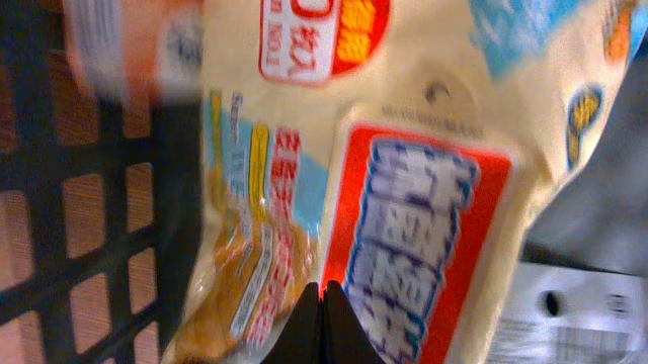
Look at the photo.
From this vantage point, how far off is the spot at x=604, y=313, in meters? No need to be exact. 0.14
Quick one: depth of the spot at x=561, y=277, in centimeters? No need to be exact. 14
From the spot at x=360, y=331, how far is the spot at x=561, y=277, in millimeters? 115
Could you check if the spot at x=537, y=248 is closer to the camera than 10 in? Yes.
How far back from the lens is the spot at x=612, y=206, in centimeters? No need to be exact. 13
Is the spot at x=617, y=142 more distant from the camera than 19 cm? No.
